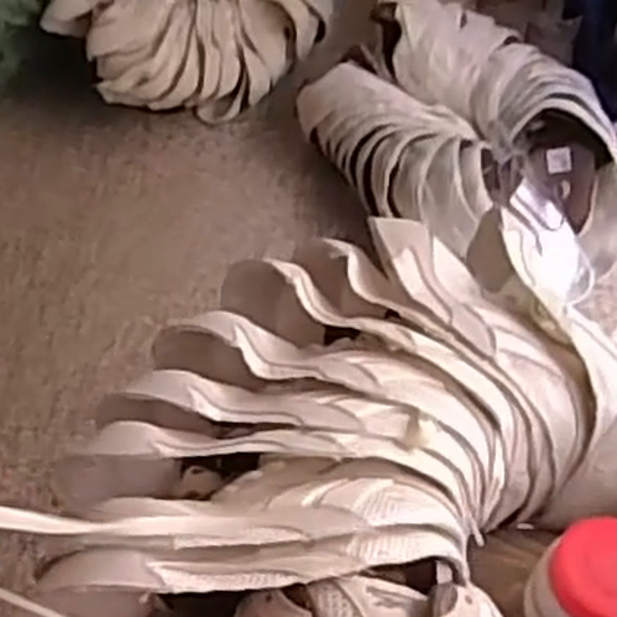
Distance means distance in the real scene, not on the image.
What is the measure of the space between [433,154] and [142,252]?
14.54 inches

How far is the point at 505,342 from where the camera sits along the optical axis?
0.603m

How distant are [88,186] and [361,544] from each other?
0.941 meters

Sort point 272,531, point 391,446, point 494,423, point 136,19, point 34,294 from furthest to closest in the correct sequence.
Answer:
1. point 136,19
2. point 34,294
3. point 494,423
4. point 391,446
5. point 272,531

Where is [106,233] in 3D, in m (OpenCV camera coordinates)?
(-0.255, -0.095, 1.234)

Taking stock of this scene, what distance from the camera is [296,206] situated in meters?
1.271

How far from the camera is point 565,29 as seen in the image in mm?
1608

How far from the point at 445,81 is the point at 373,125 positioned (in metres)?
0.106

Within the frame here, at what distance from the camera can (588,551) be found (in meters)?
0.486

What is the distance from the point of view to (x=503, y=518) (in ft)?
1.978

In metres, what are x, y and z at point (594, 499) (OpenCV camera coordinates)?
(0.167, 0.112, 0.595)

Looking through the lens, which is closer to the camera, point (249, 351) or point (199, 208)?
point (249, 351)

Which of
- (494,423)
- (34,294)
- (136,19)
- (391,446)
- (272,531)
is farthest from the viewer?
(136,19)

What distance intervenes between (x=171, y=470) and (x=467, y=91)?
0.840 m

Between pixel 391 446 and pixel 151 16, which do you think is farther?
pixel 151 16

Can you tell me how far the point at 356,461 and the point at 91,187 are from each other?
88.6 centimetres

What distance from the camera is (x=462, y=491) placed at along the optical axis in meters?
0.534

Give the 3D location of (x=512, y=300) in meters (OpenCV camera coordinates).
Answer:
(0.129, -0.005, 0.645)

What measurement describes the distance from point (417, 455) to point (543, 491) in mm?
115

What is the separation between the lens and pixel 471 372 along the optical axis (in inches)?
22.84

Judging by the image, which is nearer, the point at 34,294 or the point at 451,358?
the point at 451,358

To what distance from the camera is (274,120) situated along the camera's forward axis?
141.4 centimetres

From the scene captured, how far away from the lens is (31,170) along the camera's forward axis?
4.312 feet
